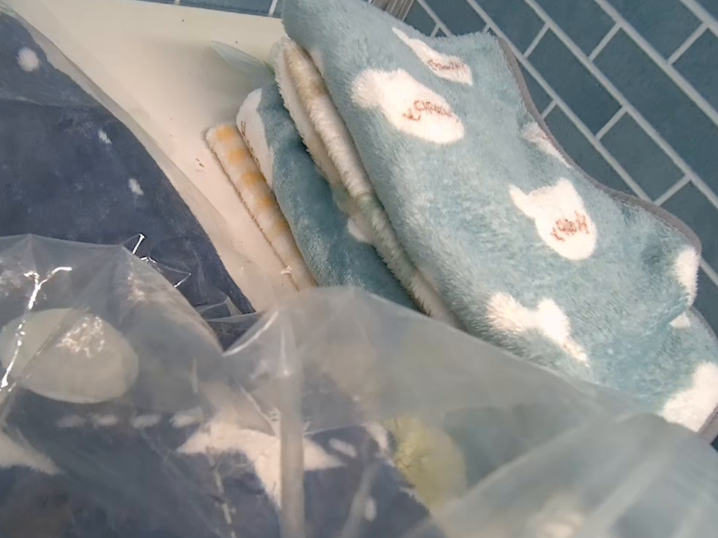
Q: How far is the spot at pixel (34,482) from where the picture was taken? Measure in centimetres. Tell me briefly.
A: About 15.8 cm.
Q: What's the camera's distance to the spot at pixel (665,203)? Measure in centimetres. Tell me briefly.
A: About 54.3 cm from the camera.
Q: Work out how far the spot at pixel (543,288) is from the camera's viewpoint. Measure in centimetres. Tell me briefly.
A: Roughly 29.4 cm.
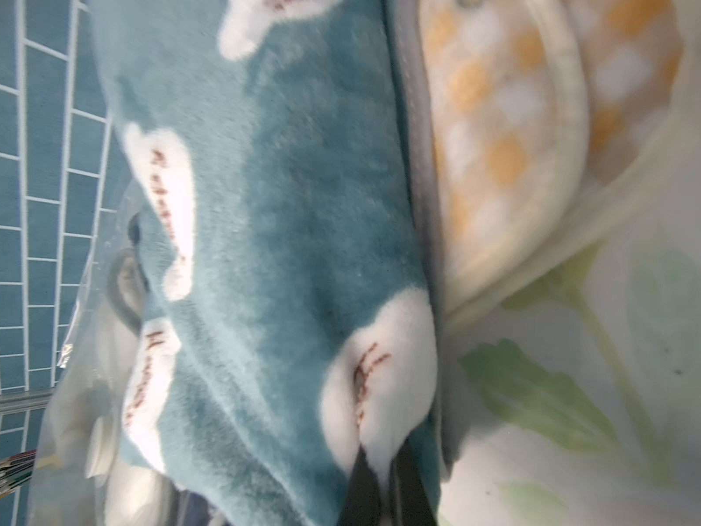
Q: How far is the spot at pixel (373,448) from where the picture was taken? Measure in centimetres. Tell me briefly.
A: About 7.6 cm.
Q: What's the camera's distance to the spot at pixel (586,60)? Measure in centimetres. Tell me briefly.
A: About 8.9 cm from the camera.
Q: Work out how far the spot at pixel (77,30) is from the camera's viewpoint. Measure in centimetres. Tell me briefly.
A: Roughly 38.8 cm.
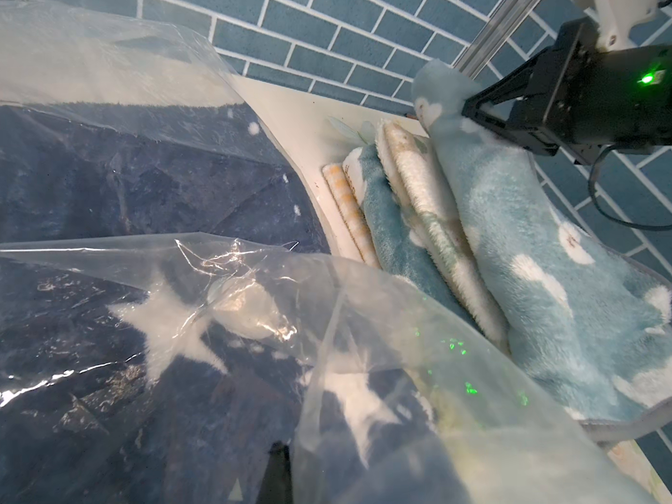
Q: How far is the spot at pixel (153,129) from where the picture was taken? Measure in centimetres. Tell me briefly.
A: About 21.6 cm.
Q: What's the camera's distance to the spot at pixel (509,201)? Measure in centimetres. Tell me briefly.
A: About 29.5 cm from the camera.
Q: Work out how far the spot at pixel (509,298) is from the camera's viewpoint. Measure in centimetres. Tell me briefly.
A: Roughly 28.0 cm.
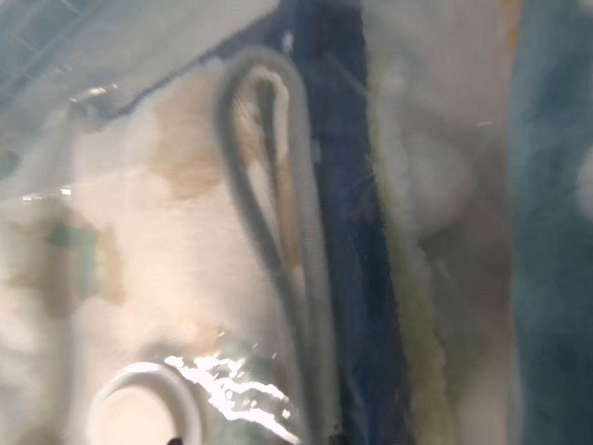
Q: How far is the spot at pixel (183,181) from where the picture was taken? Measure in centimetres. Tell me briefly.
A: About 12.6 cm.
Q: What's the camera's distance to the spot at pixel (85,292)? Measure in centimetres. Tell me briefly.
A: About 14.1 cm from the camera.
Q: Work out how far the spot at pixel (197,336) is from the camera's viewpoint. Measure in centimetres. Tell me briefly.
A: Roughly 12.2 cm.
